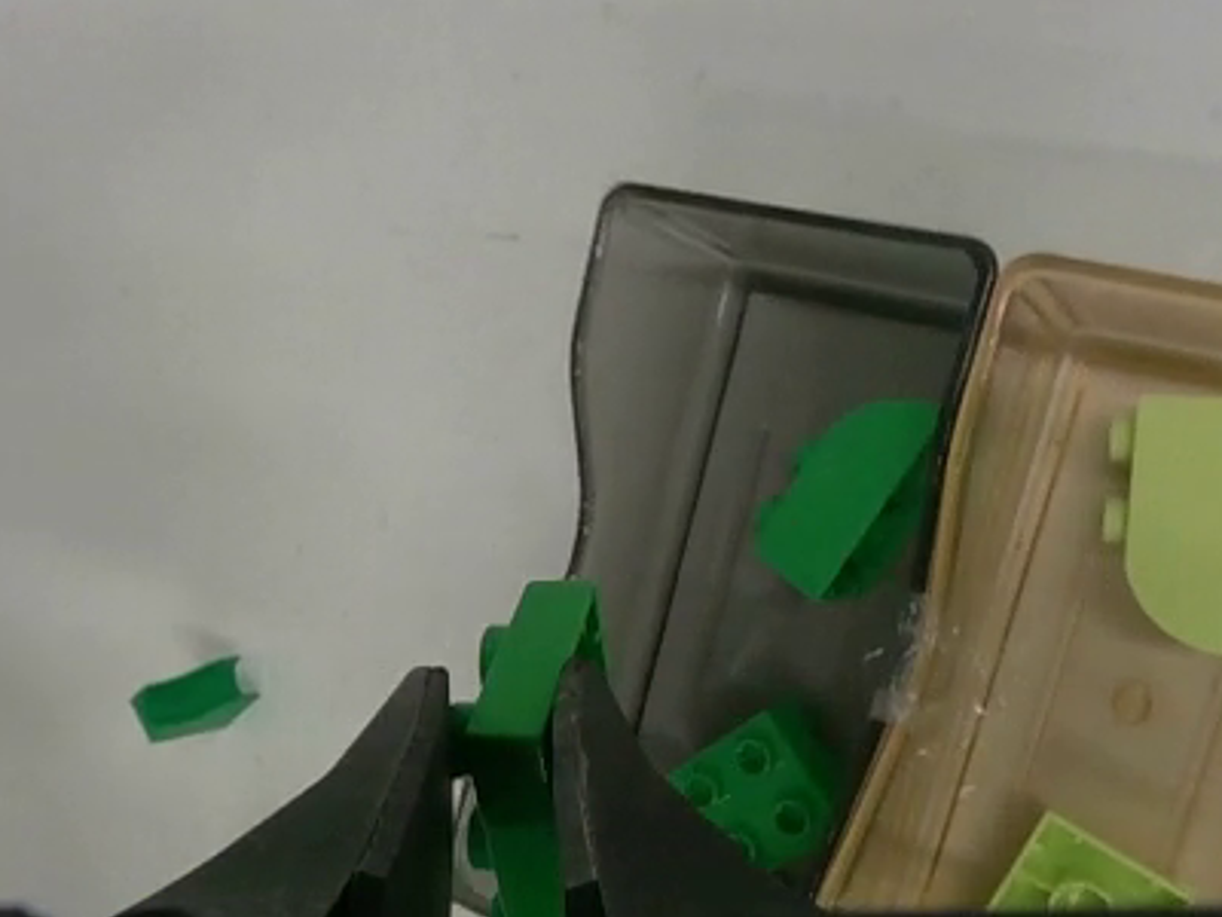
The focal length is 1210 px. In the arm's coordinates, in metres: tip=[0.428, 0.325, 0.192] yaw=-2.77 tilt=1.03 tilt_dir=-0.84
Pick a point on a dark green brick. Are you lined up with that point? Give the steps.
Dark green brick: pixel (533, 695)
Going straight down, the gripper lands at: (510, 690)
Offset right in the picture ≈ 0.008 m
Offset up in the picture ≈ 0.001 m
Picture right, in the arm's axes = (cos(yaw), sin(yaw)) = (cos(-2.77), sin(-2.77)) = (-0.932, -0.363)
Picture up, in the arm's axes = (-sin(yaw), cos(yaw)) = (0.363, -0.932)
Move = offset right * picture right + offset up * picture up = 0.008 * (-0.932, -0.363) + 0.001 * (0.363, -0.932) = (-0.007, -0.004) m
Target = tip + move = (0.428, 0.325) + (-0.007, -0.004) = (0.421, 0.321) m
Length of the move = sqrt((-0.007)^2 + (-0.004)^2) = 0.008 m
Lined up (within 0.02 m)? 0.008 < 0.02, so yes
